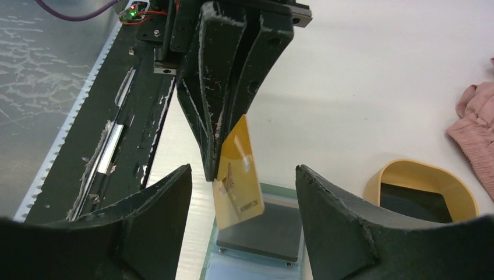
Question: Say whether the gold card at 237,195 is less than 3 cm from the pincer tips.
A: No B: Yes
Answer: B

